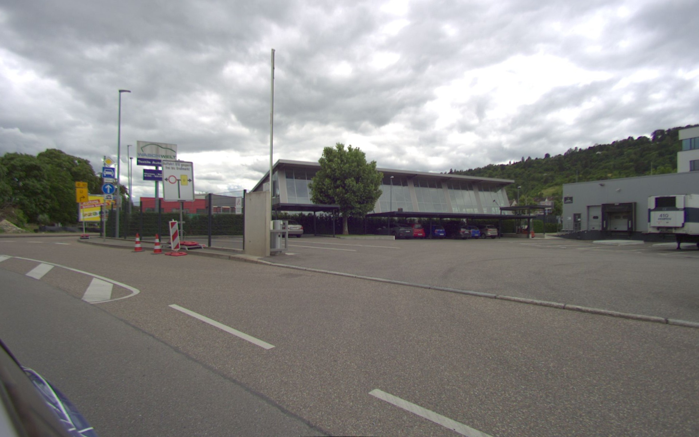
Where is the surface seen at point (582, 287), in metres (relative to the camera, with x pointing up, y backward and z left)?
(-1.27, -6.78, -4.46)

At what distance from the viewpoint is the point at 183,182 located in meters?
15.0

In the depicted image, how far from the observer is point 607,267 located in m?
10.1

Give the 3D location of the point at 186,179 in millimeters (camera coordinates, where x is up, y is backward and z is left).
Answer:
(1526, -15038, 6523)

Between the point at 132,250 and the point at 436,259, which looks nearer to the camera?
the point at 436,259

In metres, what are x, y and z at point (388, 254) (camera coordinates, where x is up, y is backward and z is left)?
(-1.39, -14.00, -1.70)

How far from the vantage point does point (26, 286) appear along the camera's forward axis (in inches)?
334

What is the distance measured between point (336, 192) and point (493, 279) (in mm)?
25748

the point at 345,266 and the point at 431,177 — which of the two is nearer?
the point at 345,266

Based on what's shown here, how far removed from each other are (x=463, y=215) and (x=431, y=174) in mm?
24758

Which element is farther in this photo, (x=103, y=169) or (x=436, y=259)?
(x=103, y=169)

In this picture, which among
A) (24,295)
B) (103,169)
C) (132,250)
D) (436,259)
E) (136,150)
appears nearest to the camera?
(24,295)

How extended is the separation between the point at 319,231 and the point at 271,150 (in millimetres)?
22992

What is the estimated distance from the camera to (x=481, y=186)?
68.1 meters

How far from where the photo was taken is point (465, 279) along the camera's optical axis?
7.96 meters

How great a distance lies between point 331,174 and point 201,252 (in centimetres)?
2091

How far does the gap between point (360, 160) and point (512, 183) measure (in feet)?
152

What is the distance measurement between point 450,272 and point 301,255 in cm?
574

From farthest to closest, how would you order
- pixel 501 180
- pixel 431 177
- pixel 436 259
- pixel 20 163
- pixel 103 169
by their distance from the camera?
1. pixel 20 163
2. pixel 501 180
3. pixel 431 177
4. pixel 103 169
5. pixel 436 259

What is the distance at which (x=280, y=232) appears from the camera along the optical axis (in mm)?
12305

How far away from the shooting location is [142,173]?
40.4 metres

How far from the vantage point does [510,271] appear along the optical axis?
350 inches

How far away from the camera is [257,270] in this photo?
33.0 feet
